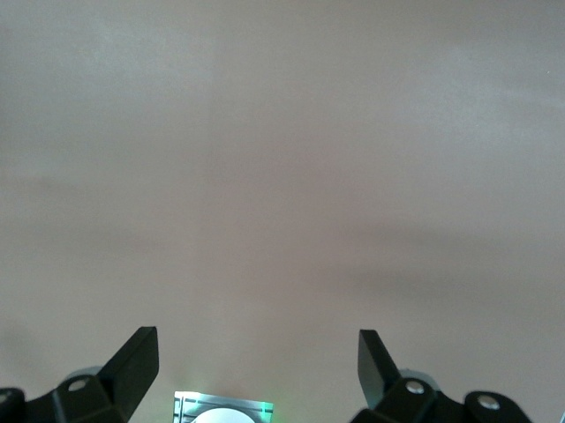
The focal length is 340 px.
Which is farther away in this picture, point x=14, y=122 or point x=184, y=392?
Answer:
Point x=184, y=392
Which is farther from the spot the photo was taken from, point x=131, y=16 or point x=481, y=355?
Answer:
Point x=481, y=355
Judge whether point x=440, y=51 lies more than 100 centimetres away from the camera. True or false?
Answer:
False
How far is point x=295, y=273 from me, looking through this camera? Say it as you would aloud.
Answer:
Sixty centimetres
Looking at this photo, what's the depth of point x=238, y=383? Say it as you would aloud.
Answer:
Sixty-six centimetres
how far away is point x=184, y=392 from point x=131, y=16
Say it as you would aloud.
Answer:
Sixty-seven centimetres
